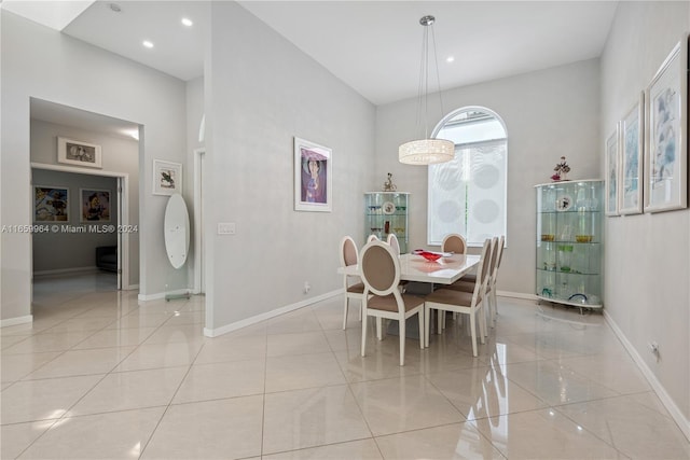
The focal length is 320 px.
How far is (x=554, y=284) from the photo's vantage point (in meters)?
4.20

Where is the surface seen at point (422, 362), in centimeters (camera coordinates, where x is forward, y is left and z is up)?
(254, -62, -106)

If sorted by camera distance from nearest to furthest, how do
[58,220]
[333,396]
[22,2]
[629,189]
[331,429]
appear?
[331,429], [333,396], [629,189], [22,2], [58,220]

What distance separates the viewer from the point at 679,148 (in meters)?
1.73

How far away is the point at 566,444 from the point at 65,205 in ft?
30.0

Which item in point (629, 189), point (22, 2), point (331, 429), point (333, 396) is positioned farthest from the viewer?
point (22, 2)

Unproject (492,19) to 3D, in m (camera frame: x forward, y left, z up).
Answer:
(3.51, -1.63, 2.33)

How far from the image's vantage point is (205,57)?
314cm

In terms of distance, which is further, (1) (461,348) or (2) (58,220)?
(2) (58,220)

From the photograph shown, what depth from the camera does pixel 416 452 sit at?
59.8 inches

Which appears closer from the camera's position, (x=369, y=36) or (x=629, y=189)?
(x=629, y=189)

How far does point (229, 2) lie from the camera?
321 centimetres

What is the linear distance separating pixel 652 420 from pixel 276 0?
4449mm

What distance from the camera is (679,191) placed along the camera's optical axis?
67.9 inches

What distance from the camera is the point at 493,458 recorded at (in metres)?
1.48

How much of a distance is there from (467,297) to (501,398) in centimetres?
95

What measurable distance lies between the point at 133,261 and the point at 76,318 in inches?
68.6

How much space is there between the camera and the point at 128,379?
7.37 ft

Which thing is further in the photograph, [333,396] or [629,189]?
[629,189]

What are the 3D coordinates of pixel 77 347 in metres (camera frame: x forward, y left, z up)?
(2.82, 2.39, -1.05)

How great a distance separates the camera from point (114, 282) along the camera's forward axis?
5.99m

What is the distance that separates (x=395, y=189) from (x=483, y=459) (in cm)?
477

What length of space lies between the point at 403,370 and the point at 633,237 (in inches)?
88.6
